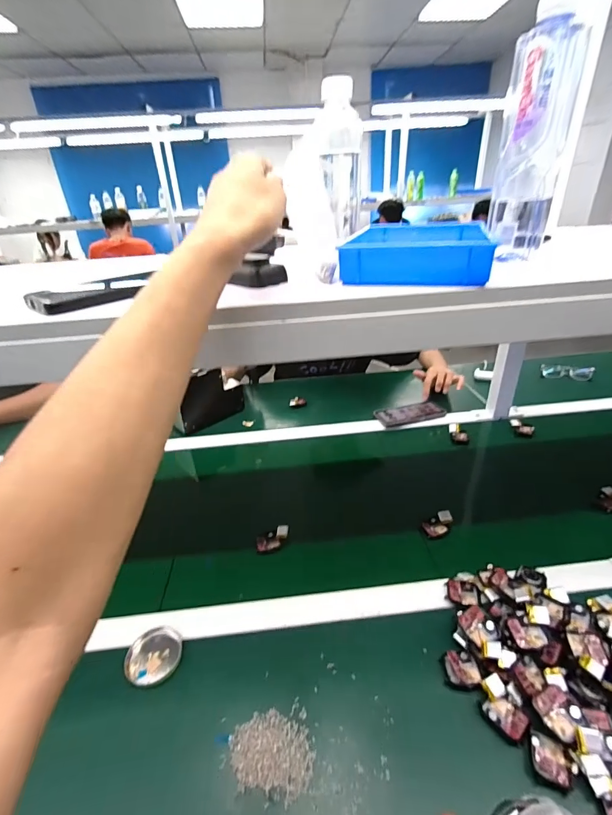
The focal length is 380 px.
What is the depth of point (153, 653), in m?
0.47
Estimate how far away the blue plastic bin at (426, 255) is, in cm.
43.4
